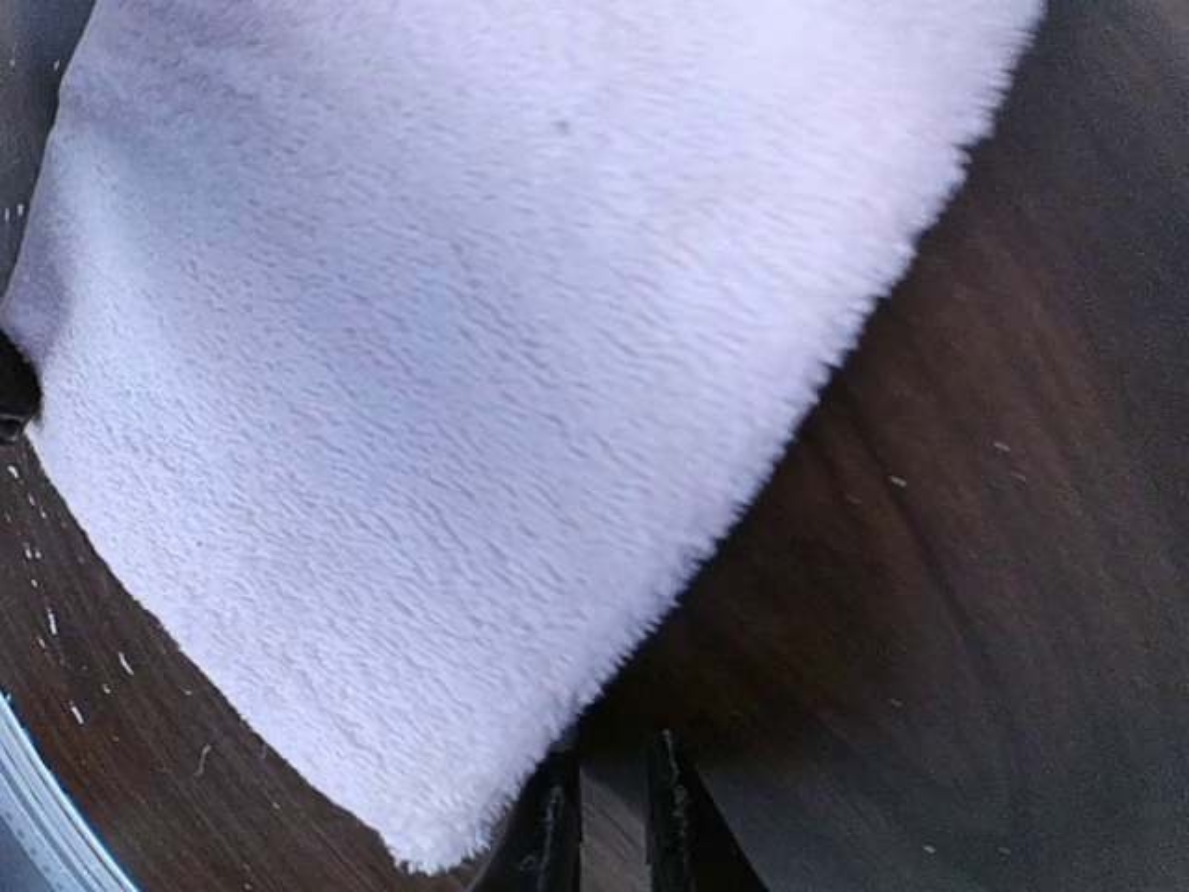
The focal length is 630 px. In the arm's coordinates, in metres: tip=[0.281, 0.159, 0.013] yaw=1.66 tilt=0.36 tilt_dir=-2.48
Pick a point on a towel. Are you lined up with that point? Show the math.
Towel: at (428, 314)
Where the gripper would land: (620, 760)
Gap right in the image ≈ -0.027 m
Gap up in the image ≈ 0.074 m
Image right, in the arm's axes = (cos(yaw), sin(yaw)) = (cos(1.66), sin(1.66)) = (-0.089, 0.996)
Image up, in the arm's axes = (-sin(yaw), cos(yaw)) = (-0.996, -0.089)
Move = gap right × image right + gap up × image up = -0.027 × (-0.089, 0.996) + 0.074 × (-0.996, -0.089) = (-0.071, -0.033) m
Target = tip + move = (0.281, 0.159) + (-0.071, -0.033) = (0.210, 0.126) m
Distance to move = √((-0.071)² + (-0.033)²) = 0.078 m
Lined up (within 0.02 m)? 0.078 ≥ 0.02, so no
